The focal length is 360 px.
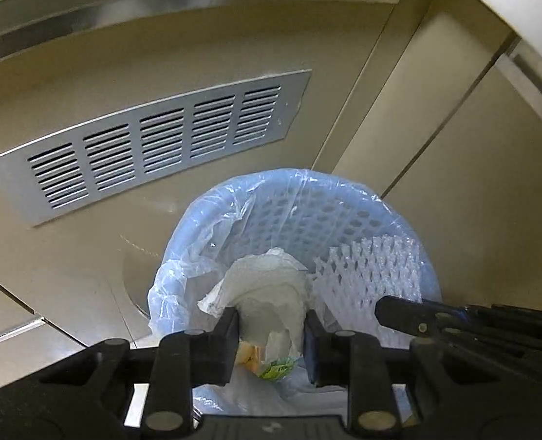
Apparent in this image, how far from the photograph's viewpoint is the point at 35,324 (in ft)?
1.186

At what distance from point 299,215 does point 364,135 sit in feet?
0.377

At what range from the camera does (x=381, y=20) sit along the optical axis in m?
0.234

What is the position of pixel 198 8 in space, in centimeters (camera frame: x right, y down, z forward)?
(-3.7, -10.9, 16.1)

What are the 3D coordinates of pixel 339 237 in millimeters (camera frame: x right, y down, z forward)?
(72, 18, 379)

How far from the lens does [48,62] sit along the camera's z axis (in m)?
0.138

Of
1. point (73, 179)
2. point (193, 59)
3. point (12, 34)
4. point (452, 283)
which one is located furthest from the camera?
point (452, 283)

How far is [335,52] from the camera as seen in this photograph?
0.808 feet

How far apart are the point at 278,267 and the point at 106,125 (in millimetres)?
132

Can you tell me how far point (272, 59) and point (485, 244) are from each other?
23.8cm

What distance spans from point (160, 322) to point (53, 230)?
0.113 m

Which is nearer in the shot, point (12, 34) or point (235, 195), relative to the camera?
point (12, 34)

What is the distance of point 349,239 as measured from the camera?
37.4 cm

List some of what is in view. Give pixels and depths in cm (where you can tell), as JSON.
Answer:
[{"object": "crumpled white plastic bag", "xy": [266, 290], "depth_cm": 15.1}, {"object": "net", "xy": [371, 275]}, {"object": "grey vent grille", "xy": [154, 145], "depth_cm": 23.6}, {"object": "white perforated waste bin", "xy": [329, 217], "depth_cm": 36.6}]

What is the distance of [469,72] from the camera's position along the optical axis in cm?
24.1

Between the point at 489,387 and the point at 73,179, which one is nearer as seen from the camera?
the point at 489,387

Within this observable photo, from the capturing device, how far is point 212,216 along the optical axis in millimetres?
297

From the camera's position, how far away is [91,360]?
0.267 feet
